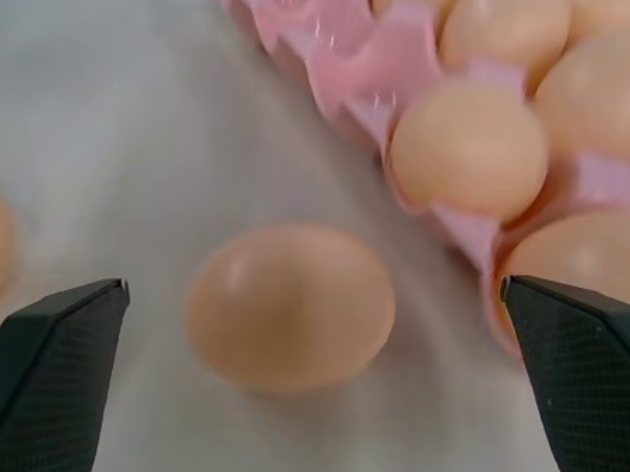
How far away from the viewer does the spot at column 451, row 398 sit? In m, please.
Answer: around 0.138 meters
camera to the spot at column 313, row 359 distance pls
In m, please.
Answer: around 0.120 meters
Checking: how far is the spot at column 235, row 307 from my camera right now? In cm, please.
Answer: around 11.9 centimeters
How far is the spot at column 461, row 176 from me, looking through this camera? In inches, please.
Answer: around 5.7 inches
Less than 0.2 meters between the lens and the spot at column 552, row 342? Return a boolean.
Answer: true
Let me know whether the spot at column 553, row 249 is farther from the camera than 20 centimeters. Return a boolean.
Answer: false
